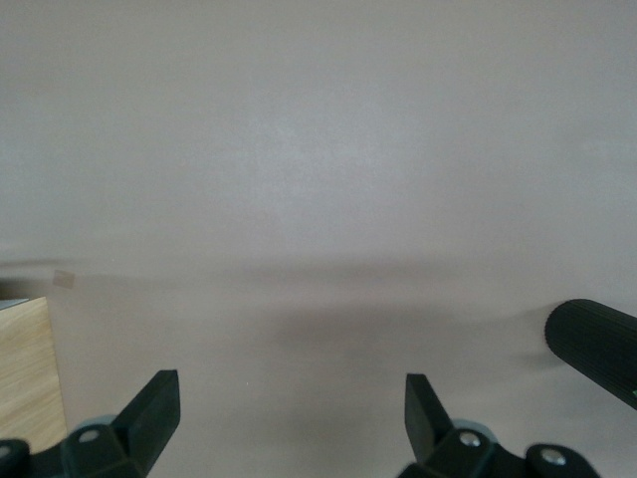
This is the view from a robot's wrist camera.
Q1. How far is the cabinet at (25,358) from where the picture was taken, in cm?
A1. about 52.1 centimeters

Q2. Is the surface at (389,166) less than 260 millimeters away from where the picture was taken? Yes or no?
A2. no

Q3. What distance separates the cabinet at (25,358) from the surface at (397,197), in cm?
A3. about 55.6 centimeters

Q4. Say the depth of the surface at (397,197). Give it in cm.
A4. about 53.5 centimeters

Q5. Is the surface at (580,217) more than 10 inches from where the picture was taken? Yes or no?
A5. yes

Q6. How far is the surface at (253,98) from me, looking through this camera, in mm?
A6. about 523 millimeters

